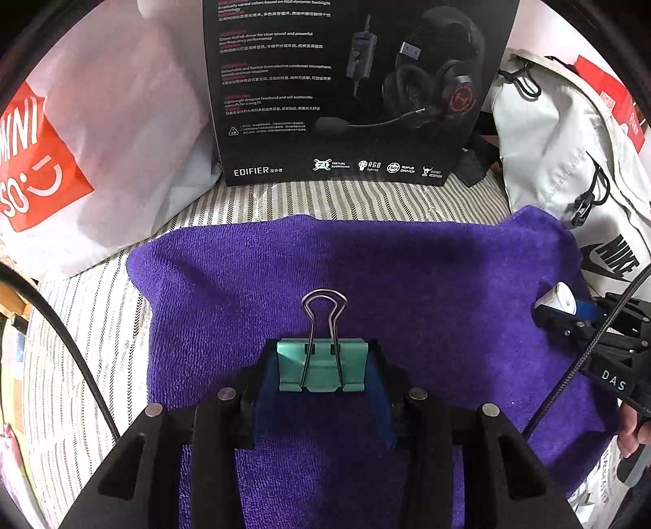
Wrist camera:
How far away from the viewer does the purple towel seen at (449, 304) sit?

0.146 m

